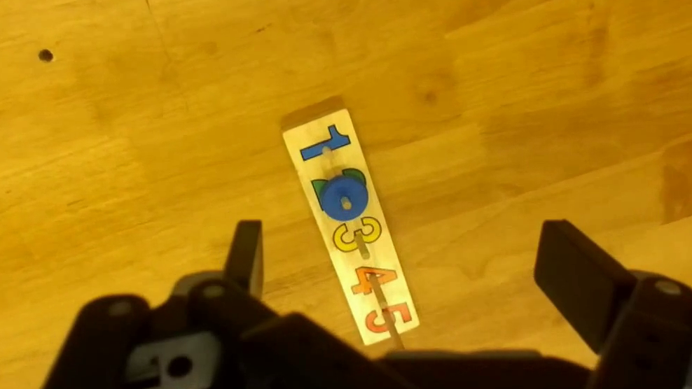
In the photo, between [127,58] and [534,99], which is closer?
[127,58]

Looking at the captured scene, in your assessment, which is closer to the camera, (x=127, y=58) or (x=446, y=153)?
(x=127, y=58)

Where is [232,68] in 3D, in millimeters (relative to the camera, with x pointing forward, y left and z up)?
(374, 85, 93)

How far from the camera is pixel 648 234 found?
1.620 ft

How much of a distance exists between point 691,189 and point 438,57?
10.70 inches

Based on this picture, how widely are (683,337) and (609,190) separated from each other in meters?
0.41

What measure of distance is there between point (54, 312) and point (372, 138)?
30.3cm

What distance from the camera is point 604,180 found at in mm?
465

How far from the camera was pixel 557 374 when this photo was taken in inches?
3.74

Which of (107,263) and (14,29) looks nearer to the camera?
(14,29)

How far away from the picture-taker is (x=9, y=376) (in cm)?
43.3

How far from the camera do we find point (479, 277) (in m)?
0.48

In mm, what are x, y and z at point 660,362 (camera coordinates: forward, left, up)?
(90, -52, -28)

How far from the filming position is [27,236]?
39.2 cm

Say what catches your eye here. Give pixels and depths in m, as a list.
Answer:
- table (31,180): 0.377 m
- wooden rack (351,223): 0.430 m

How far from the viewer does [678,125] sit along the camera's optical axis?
45.7 centimetres

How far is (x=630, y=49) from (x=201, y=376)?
0.43 metres

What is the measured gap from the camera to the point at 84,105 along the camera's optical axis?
36.5 centimetres
